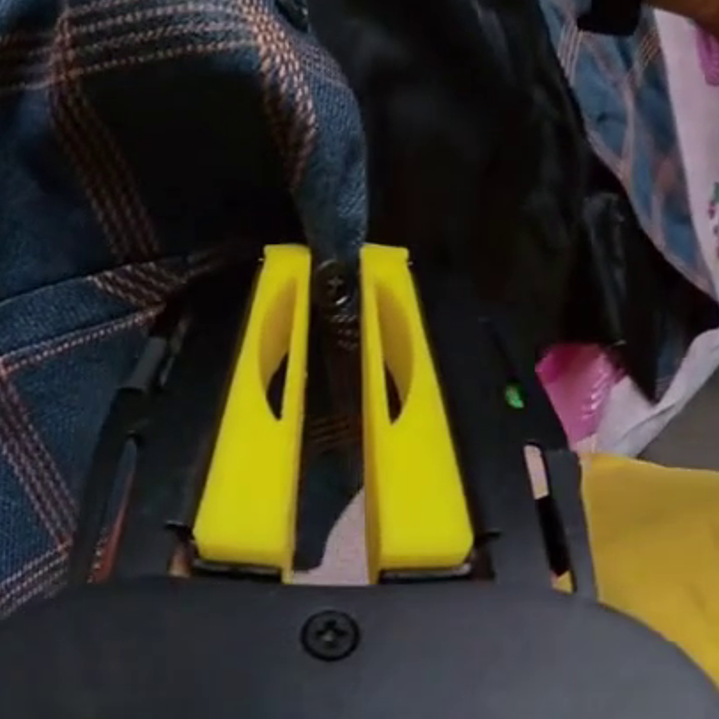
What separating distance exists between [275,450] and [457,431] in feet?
0.10

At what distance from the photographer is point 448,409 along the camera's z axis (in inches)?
3.41

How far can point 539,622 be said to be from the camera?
0.06 m

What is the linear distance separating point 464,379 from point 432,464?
0.02 meters

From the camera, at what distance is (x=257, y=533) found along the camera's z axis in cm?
6.9

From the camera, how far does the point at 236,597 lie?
2.18 inches

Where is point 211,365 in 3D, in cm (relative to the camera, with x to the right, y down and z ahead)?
(-2.7, 0.2, 8.9)

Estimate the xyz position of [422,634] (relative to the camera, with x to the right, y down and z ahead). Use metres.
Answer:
(0.008, 0.032, 0.054)

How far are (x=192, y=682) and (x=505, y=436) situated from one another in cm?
5.9

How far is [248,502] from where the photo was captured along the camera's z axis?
7.2 cm

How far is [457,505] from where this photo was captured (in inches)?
2.93

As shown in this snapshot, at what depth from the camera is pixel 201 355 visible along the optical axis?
91 millimetres

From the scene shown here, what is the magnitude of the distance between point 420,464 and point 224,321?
1.88 inches

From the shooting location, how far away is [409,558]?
6.9 centimetres

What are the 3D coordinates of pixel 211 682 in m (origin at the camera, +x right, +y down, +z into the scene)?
(-0.015, 0.036, 0.048)

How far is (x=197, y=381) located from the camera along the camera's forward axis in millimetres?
87
